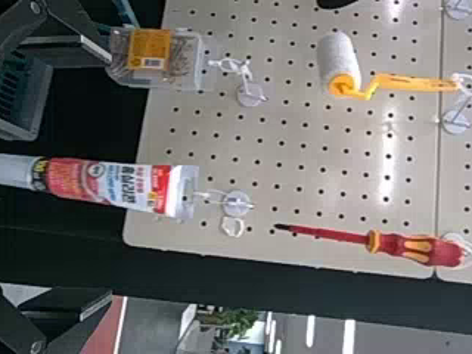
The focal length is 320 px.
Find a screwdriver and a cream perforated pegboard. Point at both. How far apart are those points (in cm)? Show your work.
Screwdriver: at (434, 252), depth ≈ 32.6 cm
Cream perforated pegboard: at (328, 158), depth ≈ 42.8 cm
Difference in the image plane ≈ 13.5 cm
Depth difference = 42.8 - 32.6 = 10.2 cm
Total distance = √(difference in the image plane² + depth difference²) = √(13.5² + 10.2²) = 16.9 cm
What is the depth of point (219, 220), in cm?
41.0
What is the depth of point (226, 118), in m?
0.431
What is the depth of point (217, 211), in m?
0.412
